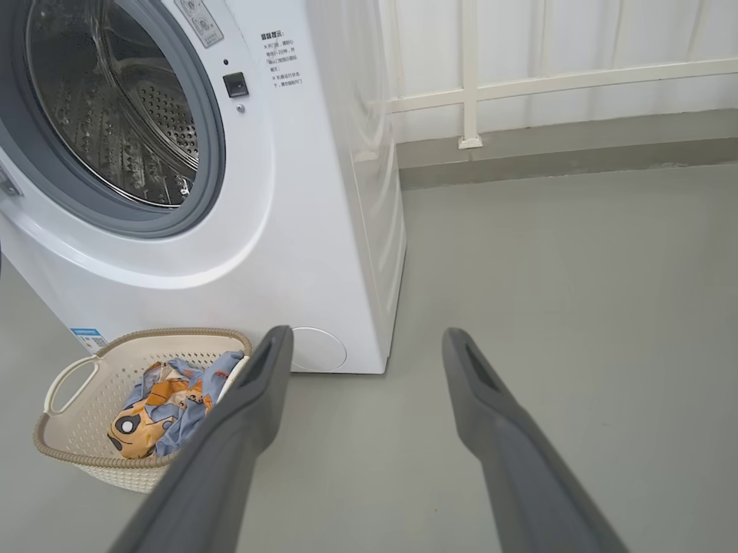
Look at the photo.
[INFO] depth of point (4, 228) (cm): 52.5
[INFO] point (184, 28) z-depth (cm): 34.7
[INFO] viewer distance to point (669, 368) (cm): 53.1
